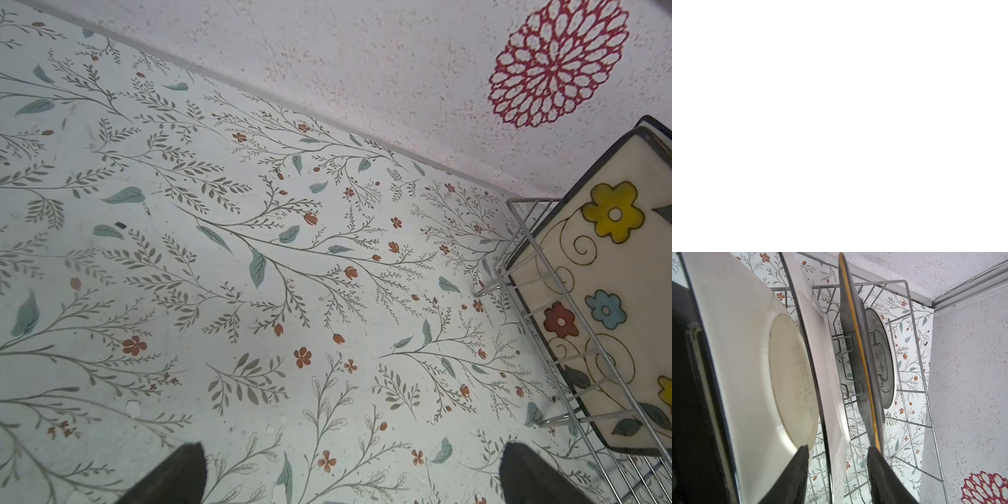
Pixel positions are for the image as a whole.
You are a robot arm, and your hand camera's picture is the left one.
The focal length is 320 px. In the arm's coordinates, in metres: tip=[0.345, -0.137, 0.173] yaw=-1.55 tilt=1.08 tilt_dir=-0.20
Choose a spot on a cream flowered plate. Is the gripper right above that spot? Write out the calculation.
Cream flowered plate: pixel (664, 318)
Where the gripper would land: (260, 485)
Gap right in the image ≈ 0.269 m
Gap up in the image ≈ 0.100 m
Image right, in the arm's axes = (cos(yaw), sin(yaw)) = (cos(-1.55), sin(-1.55)) = (0.021, -1.000)
Image up, in the arm's axes = (-sin(yaw), cos(yaw)) = (1.000, 0.021)
Move = gap right · image right + gap up · image up = 0.269 · (0.021, -1.000) + 0.100 · (1.000, 0.021) = (0.106, -0.267) m
New position = tip + move = (0.345, -0.137) + (0.106, -0.267) = (0.451, -0.404) m
Distance to move = √(0.106² + (-0.267)²) = 0.287 m
Lined up (within 0.02 m)? 0.287 ≥ 0.02, so no
